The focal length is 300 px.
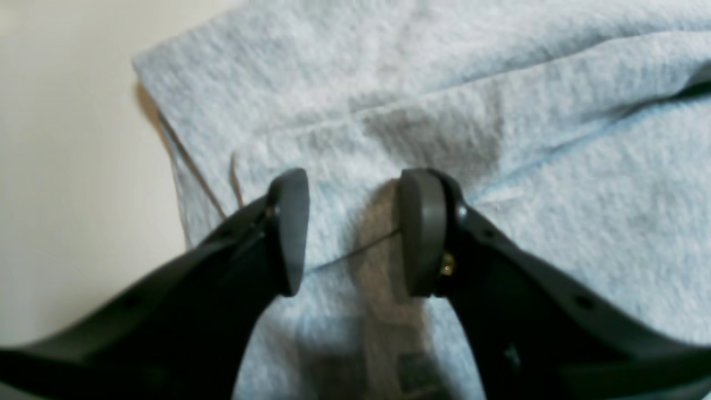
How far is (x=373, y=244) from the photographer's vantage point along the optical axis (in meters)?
0.12

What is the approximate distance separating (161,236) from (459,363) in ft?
0.43

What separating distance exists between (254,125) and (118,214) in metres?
0.07

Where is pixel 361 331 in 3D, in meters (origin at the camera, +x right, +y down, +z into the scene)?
(0.000, 0.050, 0.117)

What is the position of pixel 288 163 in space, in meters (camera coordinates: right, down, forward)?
(-0.030, -0.017, 0.125)

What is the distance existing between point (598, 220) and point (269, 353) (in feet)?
0.46

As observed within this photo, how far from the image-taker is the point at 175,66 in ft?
0.43

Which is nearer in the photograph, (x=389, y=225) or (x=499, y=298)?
(x=499, y=298)

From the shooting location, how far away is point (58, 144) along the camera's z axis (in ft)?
0.49

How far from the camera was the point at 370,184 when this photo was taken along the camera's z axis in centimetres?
12.3

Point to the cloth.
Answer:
(500, 83)

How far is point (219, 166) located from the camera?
12.8 centimetres

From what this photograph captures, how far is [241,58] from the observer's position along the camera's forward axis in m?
0.13

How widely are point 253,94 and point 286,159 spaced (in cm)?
3.5

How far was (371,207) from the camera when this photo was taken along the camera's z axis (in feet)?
0.40

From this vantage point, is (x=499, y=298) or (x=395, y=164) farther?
(x=395, y=164)

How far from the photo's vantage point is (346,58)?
13.3cm
